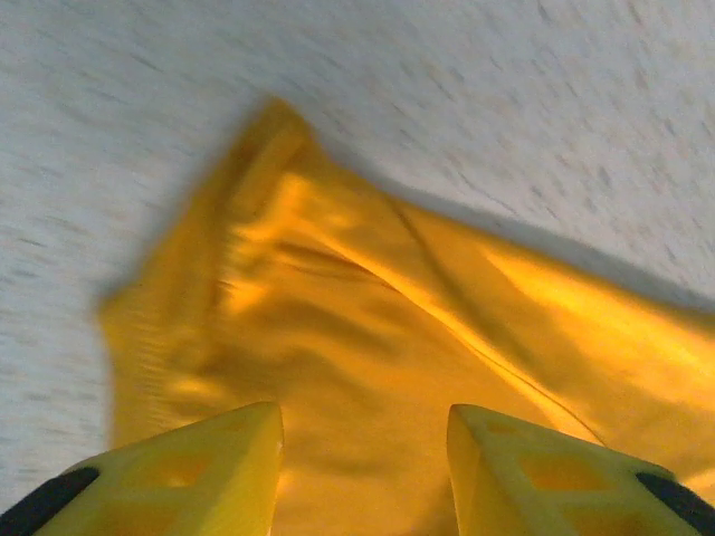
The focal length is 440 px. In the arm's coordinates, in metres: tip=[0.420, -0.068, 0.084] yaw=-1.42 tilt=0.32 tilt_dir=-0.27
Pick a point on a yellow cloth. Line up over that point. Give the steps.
Yellow cloth: at (302, 289)
Going straight down, the gripper lands at: (339, 328)
Error right in the picture ≈ -0.013 m
Error up in the picture ≈ 0.015 m
Picture right, in the arm's axes = (cos(yaw), sin(yaw)) = (cos(-1.42), sin(-1.42)) = (0.150, -0.989)
Picture up, in the arm's axes = (-sin(yaw), cos(yaw)) = (0.989, 0.150)
Move = error right · picture right + error up · picture up = -0.013 · (0.150, -0.989) + 0.015 · (0.989, 0.150) = (0.013, 0.015) m
Target = tip + move = (0.420, -0.068) + (0.013, 0.015) = (0.433, -0.053) m
Distance to move = √(0.013² + 0.015²) = 0.01985 m
Lined up before moving (within 0.02 m)? 0.01985 < 0.02, so yes
